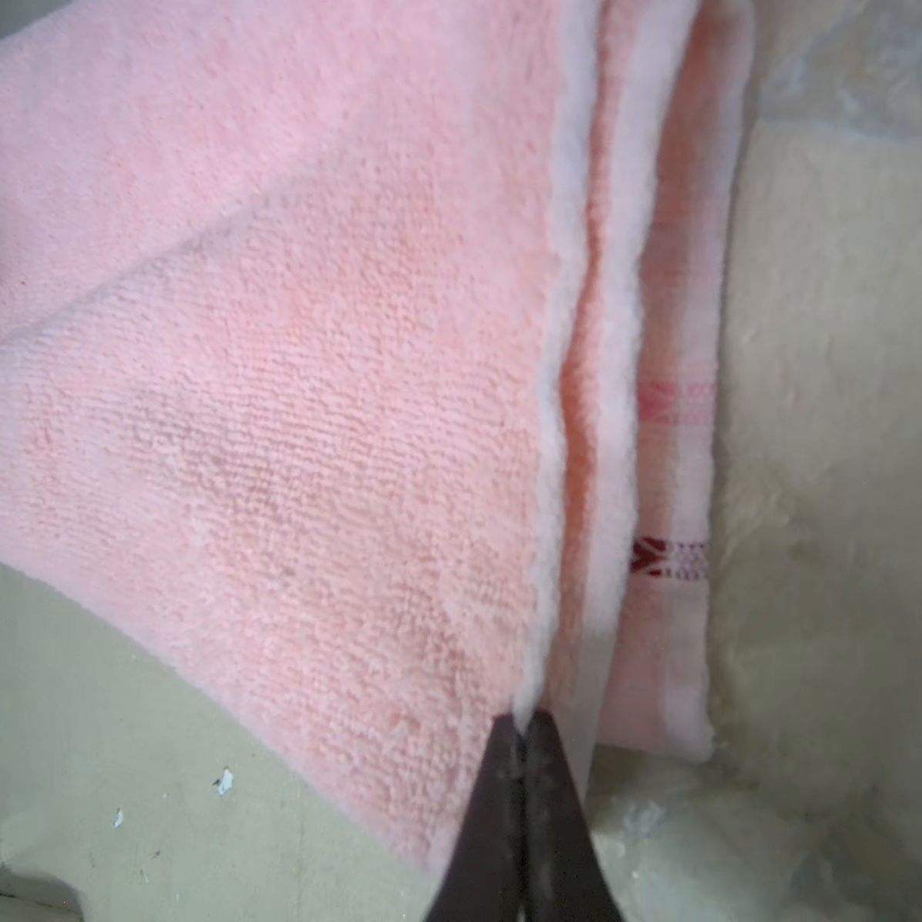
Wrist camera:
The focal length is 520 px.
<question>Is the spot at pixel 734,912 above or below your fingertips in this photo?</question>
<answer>below</answer>
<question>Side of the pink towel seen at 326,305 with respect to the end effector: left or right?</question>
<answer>left</answer>
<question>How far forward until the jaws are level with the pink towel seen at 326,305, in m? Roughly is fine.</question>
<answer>0.05</answer>
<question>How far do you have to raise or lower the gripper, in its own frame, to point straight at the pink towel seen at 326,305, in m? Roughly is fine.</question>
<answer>up: 0.07</answer>
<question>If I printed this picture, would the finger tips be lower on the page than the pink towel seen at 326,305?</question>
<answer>yes</answer>
